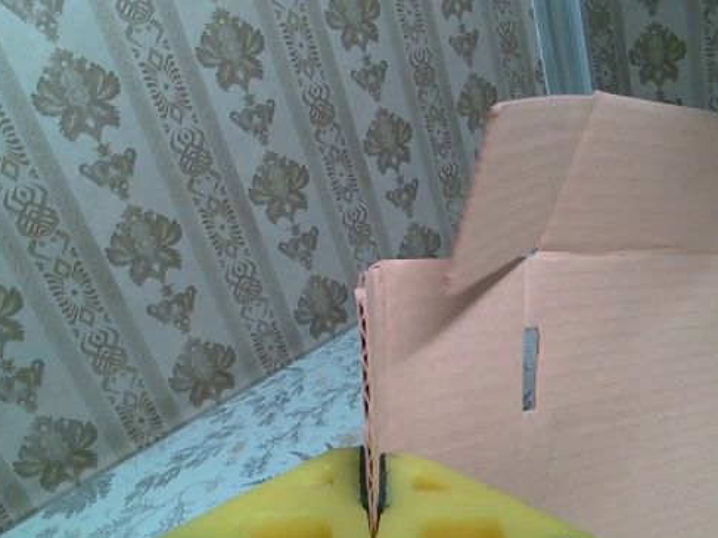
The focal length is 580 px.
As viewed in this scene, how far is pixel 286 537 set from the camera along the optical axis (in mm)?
70

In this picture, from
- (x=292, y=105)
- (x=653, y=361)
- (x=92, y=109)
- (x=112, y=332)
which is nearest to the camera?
(x=653, y=361)

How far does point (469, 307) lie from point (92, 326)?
453 millimetres

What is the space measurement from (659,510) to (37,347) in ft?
1.56

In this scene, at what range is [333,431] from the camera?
450mm

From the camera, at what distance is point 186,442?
19.48 inches

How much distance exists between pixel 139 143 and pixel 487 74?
0.42 meters

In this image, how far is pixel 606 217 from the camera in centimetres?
14.0

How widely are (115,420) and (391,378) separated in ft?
1.57

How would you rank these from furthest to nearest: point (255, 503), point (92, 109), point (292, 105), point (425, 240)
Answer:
point (425, 240) > point (292, 105) > point (92, 109) > point (255, 503)

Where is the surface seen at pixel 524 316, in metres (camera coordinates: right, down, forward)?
(0.040, 0.012, 0.140)

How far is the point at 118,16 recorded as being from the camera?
474 mm

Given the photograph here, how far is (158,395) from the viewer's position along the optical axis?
541 millimetres

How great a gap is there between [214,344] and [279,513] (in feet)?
1.68

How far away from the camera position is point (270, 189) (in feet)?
1.87

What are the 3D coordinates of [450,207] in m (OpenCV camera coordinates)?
(0.111, -0.075, 0.702)

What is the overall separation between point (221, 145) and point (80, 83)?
0.13 meters

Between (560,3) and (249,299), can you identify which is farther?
(560,3)

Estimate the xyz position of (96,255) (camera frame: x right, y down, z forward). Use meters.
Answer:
(-0.226, -0.011, 0.494)

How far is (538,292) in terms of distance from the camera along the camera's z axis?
0.462 feet

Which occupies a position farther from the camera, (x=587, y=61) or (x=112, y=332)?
(x=587, y=61)

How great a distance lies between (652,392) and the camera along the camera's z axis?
16.3 centimetres
